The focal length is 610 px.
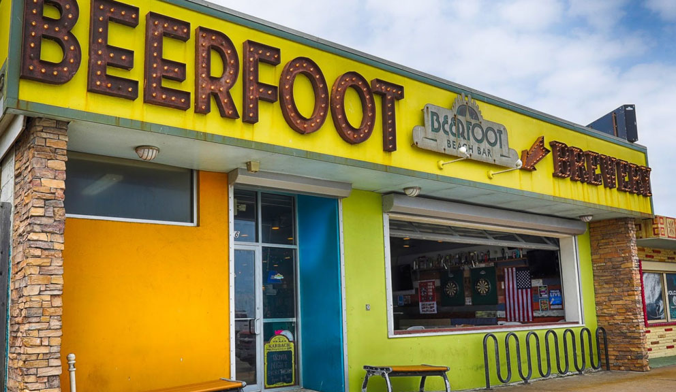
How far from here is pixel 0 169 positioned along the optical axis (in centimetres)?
691

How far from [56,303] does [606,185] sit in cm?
991

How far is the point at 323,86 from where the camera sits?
24.6 feet

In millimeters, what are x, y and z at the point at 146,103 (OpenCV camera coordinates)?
(-1893, -914, 6051)

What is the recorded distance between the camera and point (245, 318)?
331 inches

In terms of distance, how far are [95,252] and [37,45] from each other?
7.63 feet

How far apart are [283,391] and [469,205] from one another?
4414 millimetres

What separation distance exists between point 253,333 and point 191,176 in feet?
7.73

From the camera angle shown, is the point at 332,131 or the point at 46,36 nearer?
the point at 46,36

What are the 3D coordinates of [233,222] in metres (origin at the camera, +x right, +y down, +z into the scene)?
(-1.36, 0.35, 7.95)

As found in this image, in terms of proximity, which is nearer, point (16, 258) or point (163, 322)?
point (16, 258)

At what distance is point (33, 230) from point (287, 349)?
4415 millimetres

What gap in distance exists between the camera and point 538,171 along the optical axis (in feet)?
34.0

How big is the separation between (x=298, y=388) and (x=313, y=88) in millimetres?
4331

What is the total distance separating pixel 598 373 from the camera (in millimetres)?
11852

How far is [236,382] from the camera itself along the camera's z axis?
22.0 ft

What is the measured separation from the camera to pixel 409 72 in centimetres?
864

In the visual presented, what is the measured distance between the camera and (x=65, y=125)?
572 cm

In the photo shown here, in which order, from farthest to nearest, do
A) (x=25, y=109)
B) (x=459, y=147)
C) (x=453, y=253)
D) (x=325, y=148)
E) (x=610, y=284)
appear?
1. (x=453, y=253)
2. (x=610, y=284)
3. (x=459, y=147)
4. (x=325, y=148)
5. (x=25, y=109)

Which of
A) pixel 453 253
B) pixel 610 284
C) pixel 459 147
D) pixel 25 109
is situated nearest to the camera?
pixel 25 109

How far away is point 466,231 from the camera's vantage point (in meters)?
11.4

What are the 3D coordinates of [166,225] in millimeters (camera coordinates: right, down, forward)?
(-2048, 354, 7301)

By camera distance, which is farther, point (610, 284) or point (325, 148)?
point (610, 284)
